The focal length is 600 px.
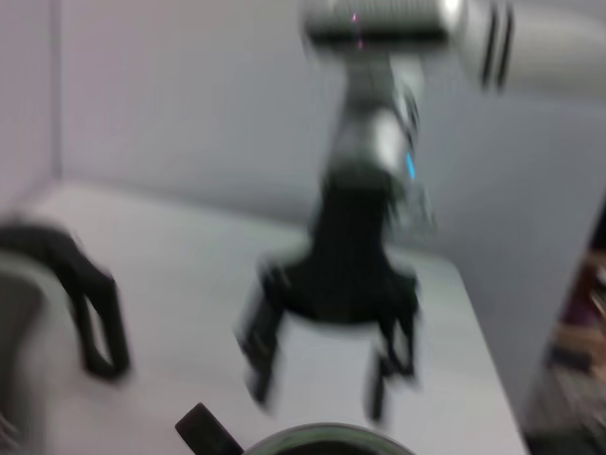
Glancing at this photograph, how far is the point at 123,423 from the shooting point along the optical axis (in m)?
0.497

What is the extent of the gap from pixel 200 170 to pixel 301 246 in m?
0.180

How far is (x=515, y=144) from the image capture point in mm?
825

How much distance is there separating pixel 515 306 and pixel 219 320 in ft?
1.632

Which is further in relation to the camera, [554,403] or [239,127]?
[554,403]

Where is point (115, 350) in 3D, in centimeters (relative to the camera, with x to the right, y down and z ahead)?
(-15.2, 10.0, 49.2)

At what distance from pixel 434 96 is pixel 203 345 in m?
0.446

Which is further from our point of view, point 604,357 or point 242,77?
point 604,357

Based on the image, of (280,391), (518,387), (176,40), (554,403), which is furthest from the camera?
(554,403)

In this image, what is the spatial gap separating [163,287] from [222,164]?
23.4 cm

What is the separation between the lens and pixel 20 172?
74.7 cm

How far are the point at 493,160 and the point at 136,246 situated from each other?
0.492 meters

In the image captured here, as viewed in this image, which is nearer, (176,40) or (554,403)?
(176,40)

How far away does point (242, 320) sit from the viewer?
661 millimetres

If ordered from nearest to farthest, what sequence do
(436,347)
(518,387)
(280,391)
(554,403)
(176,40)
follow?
(280,391) → (436,347) → (176,40) → (518,387) → (554,403)

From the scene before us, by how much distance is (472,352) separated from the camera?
688 mm

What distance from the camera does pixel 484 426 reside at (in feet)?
1.890

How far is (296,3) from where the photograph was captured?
76.7 centimetres

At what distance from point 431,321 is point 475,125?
0.276m

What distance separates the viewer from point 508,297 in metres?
0.922

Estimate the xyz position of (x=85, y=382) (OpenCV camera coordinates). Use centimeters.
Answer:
(-18.9, 13.5, 52.9)

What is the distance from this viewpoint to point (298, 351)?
629 mm

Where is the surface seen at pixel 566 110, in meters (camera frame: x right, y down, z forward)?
(0.348, -0.154, 0.805)
